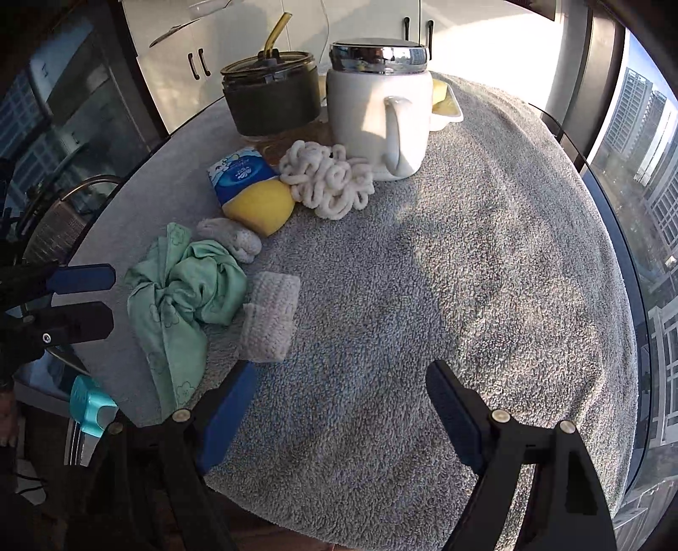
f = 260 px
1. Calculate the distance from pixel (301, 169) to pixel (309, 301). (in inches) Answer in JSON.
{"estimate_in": 3.6}
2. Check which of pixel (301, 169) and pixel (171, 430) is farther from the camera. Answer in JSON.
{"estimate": "pixel (301, 169)"}
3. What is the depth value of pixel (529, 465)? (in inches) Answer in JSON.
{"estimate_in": 3.8}
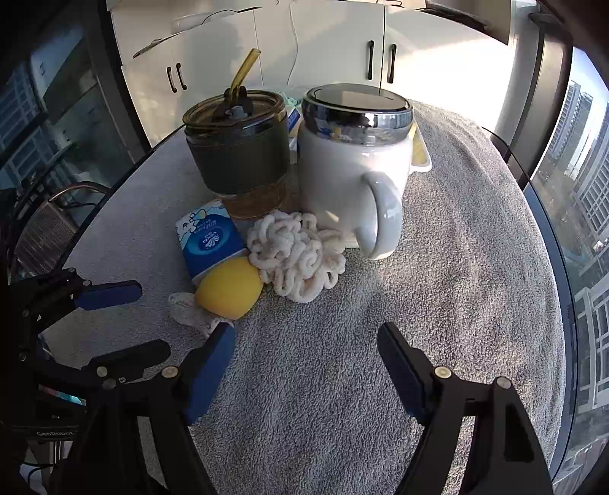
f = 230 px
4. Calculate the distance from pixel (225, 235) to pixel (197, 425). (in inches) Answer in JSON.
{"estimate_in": 6.0}
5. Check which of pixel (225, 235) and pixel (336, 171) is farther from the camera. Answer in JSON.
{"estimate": "pixel (225, 235)"}
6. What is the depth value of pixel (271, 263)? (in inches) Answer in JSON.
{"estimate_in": 6.1}
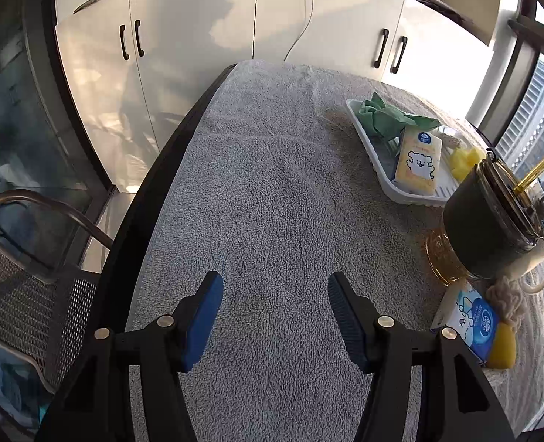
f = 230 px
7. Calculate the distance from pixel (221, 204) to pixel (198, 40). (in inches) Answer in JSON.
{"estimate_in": 23.1}
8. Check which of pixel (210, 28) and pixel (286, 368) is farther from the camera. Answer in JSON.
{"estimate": "pixel (210, 28)"}
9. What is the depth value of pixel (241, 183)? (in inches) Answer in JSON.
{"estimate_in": 8.6}
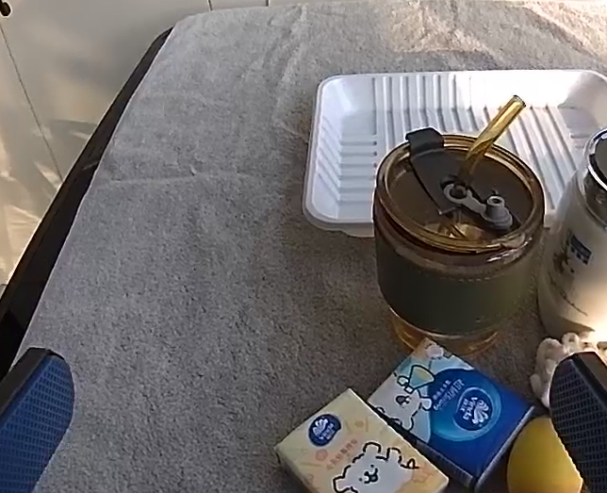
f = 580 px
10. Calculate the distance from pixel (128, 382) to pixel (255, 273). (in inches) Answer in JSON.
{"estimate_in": 4.6}
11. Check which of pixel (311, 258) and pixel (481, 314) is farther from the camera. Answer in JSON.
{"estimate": "pixel (311, 258)"}
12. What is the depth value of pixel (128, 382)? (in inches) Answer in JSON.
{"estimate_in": 13.8}
